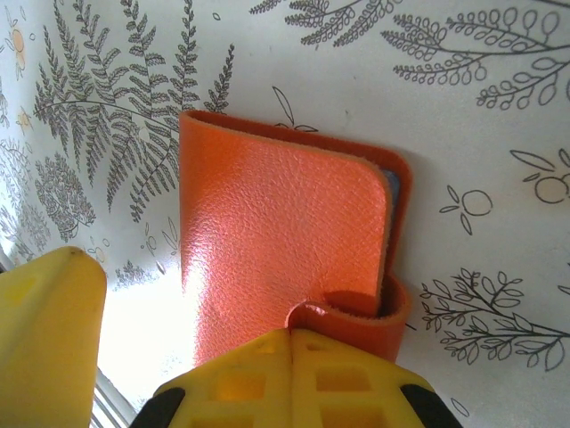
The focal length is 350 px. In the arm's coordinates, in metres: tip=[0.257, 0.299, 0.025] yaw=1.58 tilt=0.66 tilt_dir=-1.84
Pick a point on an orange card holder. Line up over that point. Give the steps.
Orange card holder: pixel (291, 214)
Where the gripper would land: (323, 319)
Error right in the picture ≈ -0.002 m
Error up in the picture ≈ 0.036 m
Picture right, in the arm's axes = (cos(yaw), sin(yaw)) = (cos(1.58), sin(1.58)) = (-0.009, 1.000)
Picture up, in the arm's axes = (-sin(yaw), cos(yaw)) = (-1.000, -0.009)
Move = error right × picture right + error up × picture up = -0.002 × (-0.009, 1.000) + 0.036 × (-1.000, -0.009) = (-0.036, -0.002) m
New position = tip + move = (0.257, 0.299) + (-0.036, -0.002) = (0.221, 0.297) m
Distance to move = √((-0.036)² + (-0.002)²) = 0.036 m
Lined up before moving (within 0.02 m)? 0.036 ≥ 0.02, so no
